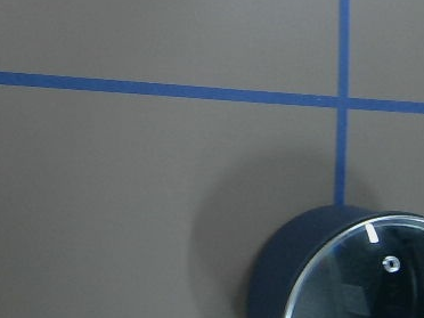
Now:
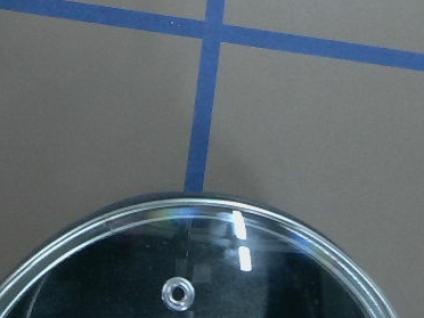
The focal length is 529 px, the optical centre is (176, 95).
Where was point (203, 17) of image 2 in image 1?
[336, 94]
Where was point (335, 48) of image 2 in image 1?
[412, 107]
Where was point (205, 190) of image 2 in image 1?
[346, 201]
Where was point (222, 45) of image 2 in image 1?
[349, 110]
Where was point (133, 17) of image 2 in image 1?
[296, 98]
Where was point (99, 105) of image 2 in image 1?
[282, 154]
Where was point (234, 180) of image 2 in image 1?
[361, 193]
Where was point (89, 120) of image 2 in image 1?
[277, 164]
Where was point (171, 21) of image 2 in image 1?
[318, 98]
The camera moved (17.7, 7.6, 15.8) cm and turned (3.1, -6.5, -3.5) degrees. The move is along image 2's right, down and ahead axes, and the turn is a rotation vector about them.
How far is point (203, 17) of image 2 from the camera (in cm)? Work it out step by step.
Match in image 1: (336, 94)
Lens distortion: small
Without the rotation = (336, 94) rotated by (-3.1, 6.5, 3.5) degrees = (403, 135)
Parallax in x = 403 - 203 = 200 px
Pixels from centre = 403 - 176 = 227 px
Depth = (focal length × move right - pixels from centre × move ahead) / parallax = (529 × 17.7 - 227 × 15.8) / 200 = (9363.3 - 3586.6) / 200 = 5776.7 / 200 = 28.9 cm
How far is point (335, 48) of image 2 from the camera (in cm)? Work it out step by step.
Match in image 1: (412, 107)
Lens distortion: small
Without the rotation = (412, 107) rotated by (-3.1, 6.5, 3.5) degrees = (487, 155)
Parallax in x = 487 - 335 = 152 px
Pixels from centre = 487 - 176 = 311 px
Depth = (focal length × move right - pixels from centre × move ahead) / parallax = (529 × 17.7 - 311 × 15.8) / 152 = (9363.3 - 4913.8) / 152 = 4449.5 / 152 = 29.3 cm
